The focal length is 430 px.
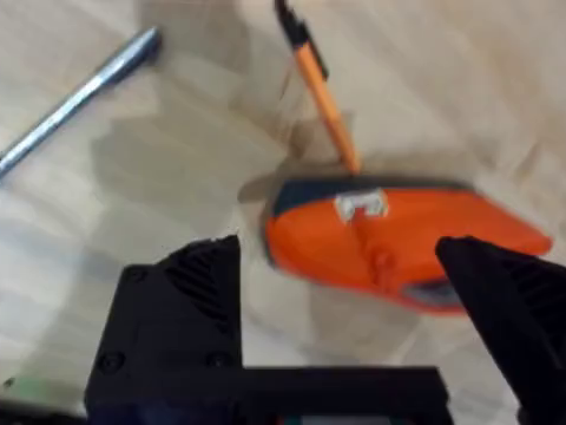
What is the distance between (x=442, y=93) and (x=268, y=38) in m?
0.160

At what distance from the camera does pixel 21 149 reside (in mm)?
249

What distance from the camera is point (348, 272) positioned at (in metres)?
0.291

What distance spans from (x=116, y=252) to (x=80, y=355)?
0.327 ft

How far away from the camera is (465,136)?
39.3 cm

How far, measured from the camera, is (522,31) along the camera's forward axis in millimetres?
369

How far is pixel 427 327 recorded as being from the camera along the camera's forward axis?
49.4 centimetres

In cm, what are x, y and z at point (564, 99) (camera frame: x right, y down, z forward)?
(25.6, -10.3, 42.0)

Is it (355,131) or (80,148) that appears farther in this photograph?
(355,131)

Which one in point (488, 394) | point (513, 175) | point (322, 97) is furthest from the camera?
point (488, 394)

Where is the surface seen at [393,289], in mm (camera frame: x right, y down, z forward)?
(73, 51, 293)

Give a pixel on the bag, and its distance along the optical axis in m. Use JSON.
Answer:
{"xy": [388, 237], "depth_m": 0.308}

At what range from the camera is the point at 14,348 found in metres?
0.309

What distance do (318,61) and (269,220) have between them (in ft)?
0.388

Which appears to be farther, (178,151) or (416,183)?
(416,183)

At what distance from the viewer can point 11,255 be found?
0.918 ft

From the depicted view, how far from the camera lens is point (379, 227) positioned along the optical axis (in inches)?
12.40

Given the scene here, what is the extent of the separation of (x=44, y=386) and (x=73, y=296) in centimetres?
9.0

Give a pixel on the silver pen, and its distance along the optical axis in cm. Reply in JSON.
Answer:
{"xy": [64, 109], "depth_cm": 25.0}
